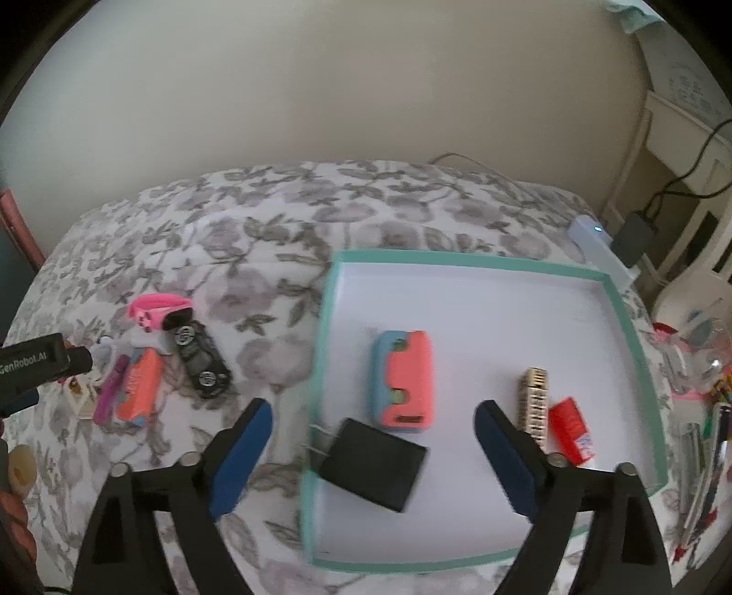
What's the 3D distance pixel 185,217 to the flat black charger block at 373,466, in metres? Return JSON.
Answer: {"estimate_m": 0.415}
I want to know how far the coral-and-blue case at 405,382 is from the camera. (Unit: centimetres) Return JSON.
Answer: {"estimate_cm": 17.5}
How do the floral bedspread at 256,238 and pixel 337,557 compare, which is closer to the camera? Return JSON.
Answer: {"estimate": "pixel 337,557"}
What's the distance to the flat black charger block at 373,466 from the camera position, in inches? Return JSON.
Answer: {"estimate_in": 5.3}
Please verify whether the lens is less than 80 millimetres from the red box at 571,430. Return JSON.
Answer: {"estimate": false}
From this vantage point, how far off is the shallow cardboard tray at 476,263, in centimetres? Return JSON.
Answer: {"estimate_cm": 23.5}
